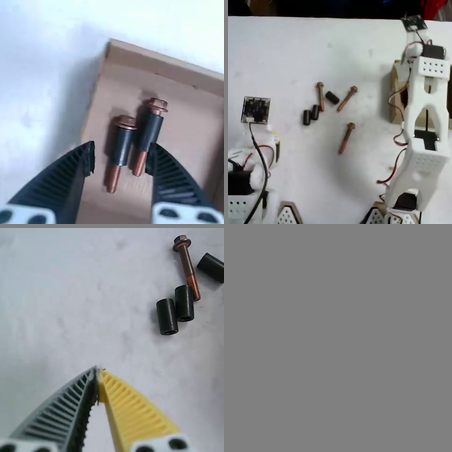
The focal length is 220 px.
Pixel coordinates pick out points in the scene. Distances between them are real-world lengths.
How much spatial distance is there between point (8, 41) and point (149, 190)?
0.189 m

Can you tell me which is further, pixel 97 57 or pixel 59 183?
pixel 97 57

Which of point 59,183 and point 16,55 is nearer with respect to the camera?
point 59,183

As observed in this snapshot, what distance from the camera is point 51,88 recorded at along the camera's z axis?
0.194 metres

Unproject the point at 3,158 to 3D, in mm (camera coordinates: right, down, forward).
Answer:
(-99, 42, 197)

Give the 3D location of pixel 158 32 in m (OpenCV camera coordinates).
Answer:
(0.042, -0.072, 0.198)

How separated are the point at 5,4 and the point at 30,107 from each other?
8.9 cm

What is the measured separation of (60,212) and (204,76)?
0.439 feet

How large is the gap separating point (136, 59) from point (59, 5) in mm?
84

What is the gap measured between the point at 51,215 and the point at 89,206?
14.3cm

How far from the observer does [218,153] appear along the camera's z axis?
0.216 metres

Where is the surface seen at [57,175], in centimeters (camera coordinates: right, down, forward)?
(-2.5, 2.9, 9.8)

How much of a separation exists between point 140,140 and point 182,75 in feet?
0.219

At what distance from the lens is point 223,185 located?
203 millimetres

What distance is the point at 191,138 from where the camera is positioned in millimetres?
212

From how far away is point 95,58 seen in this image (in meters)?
0.195

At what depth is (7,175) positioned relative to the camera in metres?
0.199

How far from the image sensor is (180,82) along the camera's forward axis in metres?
0.204

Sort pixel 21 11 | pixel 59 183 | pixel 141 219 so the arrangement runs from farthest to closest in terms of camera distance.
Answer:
pixel 141 219 > pixel 21 11 > pixel 59 183

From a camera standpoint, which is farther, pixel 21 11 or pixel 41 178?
pixel 21 11

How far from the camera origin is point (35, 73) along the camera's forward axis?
191 millimetres

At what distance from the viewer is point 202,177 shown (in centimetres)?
21.7

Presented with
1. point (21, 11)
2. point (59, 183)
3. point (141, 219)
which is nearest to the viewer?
point (59, 183)
